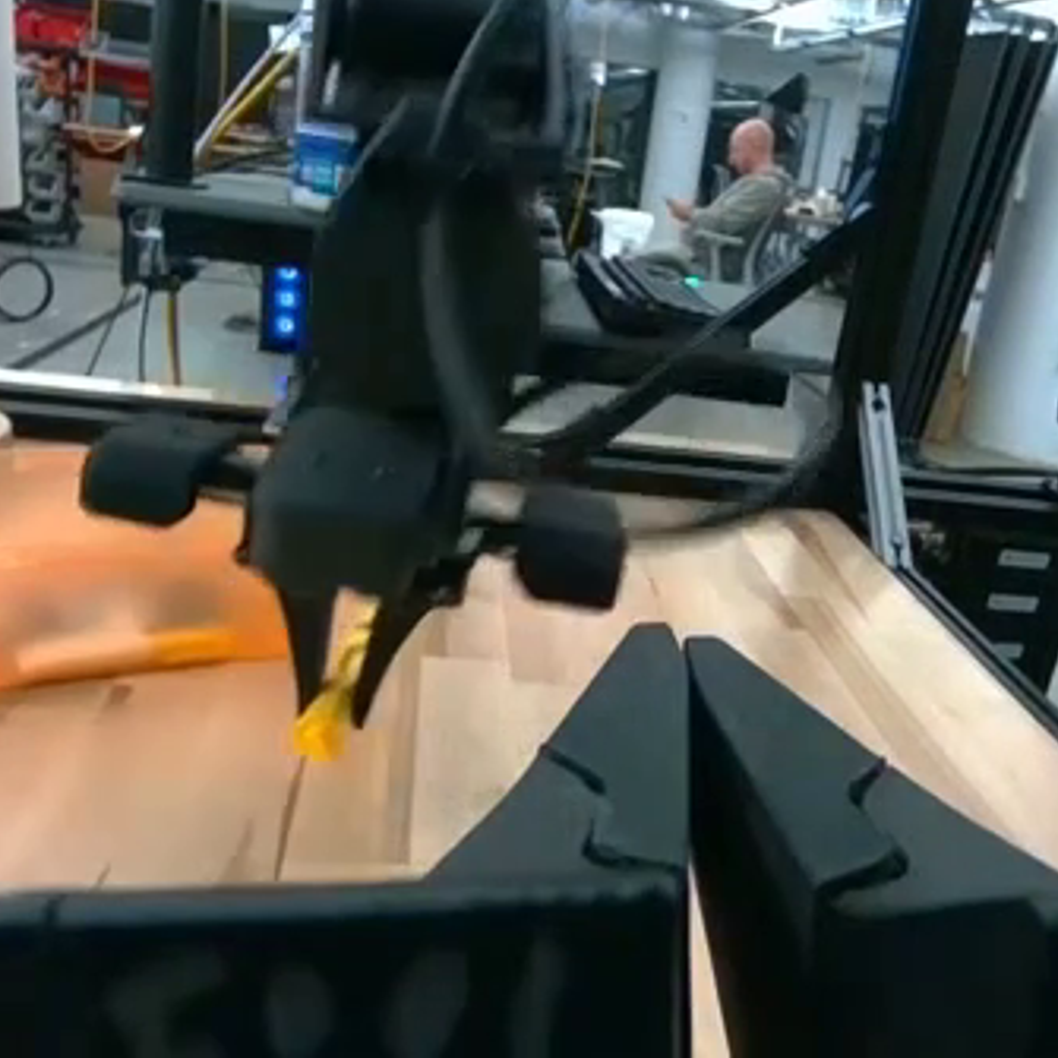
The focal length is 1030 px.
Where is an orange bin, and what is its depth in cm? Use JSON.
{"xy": [39, 595], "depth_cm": 41.5}
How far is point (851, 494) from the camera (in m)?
0.792
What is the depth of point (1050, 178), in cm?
352.0
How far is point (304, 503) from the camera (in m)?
0.288
